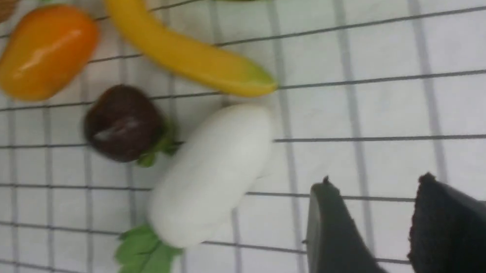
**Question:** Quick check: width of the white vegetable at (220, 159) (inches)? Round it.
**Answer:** around 2 in

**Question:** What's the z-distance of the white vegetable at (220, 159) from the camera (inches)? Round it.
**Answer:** around 12 in

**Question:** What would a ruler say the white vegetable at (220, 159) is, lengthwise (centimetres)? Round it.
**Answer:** around 12 cm

